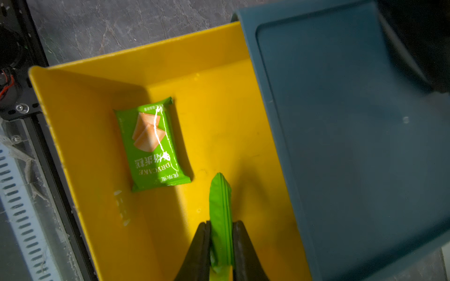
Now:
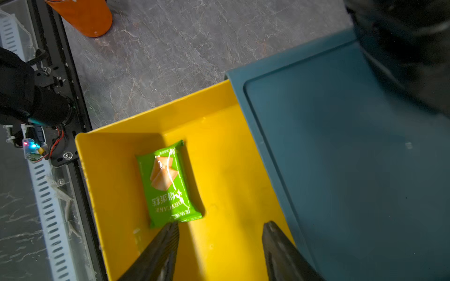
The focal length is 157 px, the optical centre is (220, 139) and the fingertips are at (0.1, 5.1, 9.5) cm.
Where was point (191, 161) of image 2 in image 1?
[180, 122]
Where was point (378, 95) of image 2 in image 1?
[383, 65]
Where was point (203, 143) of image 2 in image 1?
[194, 103]
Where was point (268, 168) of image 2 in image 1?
[274, 130]
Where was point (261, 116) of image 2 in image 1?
[273, 72]
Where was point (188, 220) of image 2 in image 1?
[175, 184]
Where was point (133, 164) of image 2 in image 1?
[112, 119]
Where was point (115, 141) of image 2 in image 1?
[86, 86]
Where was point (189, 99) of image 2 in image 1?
[184, 41]
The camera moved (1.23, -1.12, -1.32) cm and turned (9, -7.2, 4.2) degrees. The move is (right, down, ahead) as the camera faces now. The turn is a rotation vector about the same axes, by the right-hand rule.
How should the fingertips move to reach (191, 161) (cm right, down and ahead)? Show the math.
Match in image 1: (180, 122)
Lens distortion: small, but non-square pixels can throw off triangulation
Estimated depth ~ 17.1 cm
Right of the camera ~ -3.2 cm
Down from the camera ~ 2.1 cm
From the fingertips = (right, down, depth) - fingertips = (-3.2, 2.1, 17.1) - (0.1, 5.1, 9.5) = (-3.3, -3.0, 7.6) cm
If I closed now, would that point be between the fingertips? no
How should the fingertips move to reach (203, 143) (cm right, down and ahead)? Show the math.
Match in image 1: (194, 103)
Lens distortion: small, but non-square pixels can throw off triangulation
Estimated depth ~ 17.4 cm
Right of the camera = (x - centre x) * depth / focal length = (203 - 220) * 17.4 / 157 = -1.9 cm
Down from the camera = (y - centre y) * depth / focal length = (143 - 139) * 17.4 / 157 = 0.4 cm
From the fingertips = (right, down, depth) - fingertips = (-1.9, 0.4, 17.4) - (0.1, 5.1, 9.5) = (-2.0, -4.7, 7.9) cm
If I closed now, would that point be between the fingertips? no
